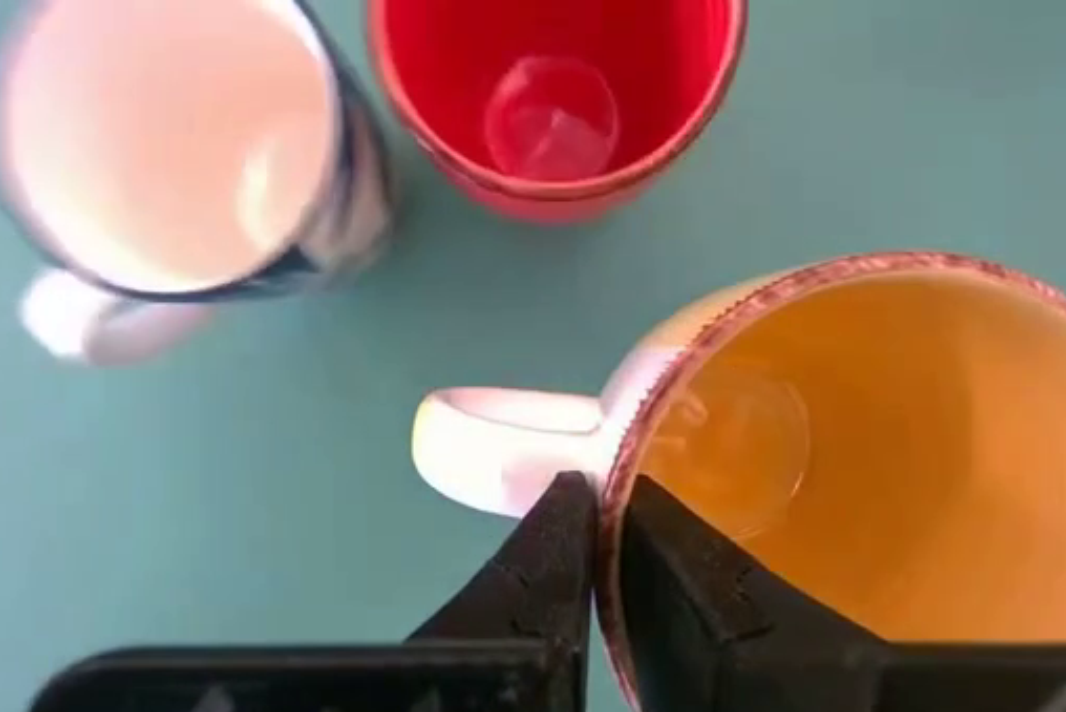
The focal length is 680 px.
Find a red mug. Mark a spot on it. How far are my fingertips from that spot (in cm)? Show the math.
Where the fingertips would meet: at (603, 504), depth ≈ 11.0 cm
Red mug: at (557, 93), depth ≈ 25.4 cm
Ahead = object depth − fingertip depth = 25.4 − 11.0 = 14.4 cm
Right of the fingertips ≈ -0.4 cm
Down from the fingertips ≈ -12.8 cm
Total distance = √(ahead² + right² + down²) = √(14.4² + (-0.4)² + (-12.8)²) = 19.3 cm
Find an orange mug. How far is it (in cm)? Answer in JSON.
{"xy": [886, 408], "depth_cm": 14.0}
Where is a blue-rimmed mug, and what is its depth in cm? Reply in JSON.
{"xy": [187, 150], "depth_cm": 15.8}
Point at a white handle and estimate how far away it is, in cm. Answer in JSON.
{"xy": [99, 328], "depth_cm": 17.8}
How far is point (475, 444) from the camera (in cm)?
12.4
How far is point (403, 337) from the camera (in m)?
0.266
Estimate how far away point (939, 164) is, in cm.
25.8
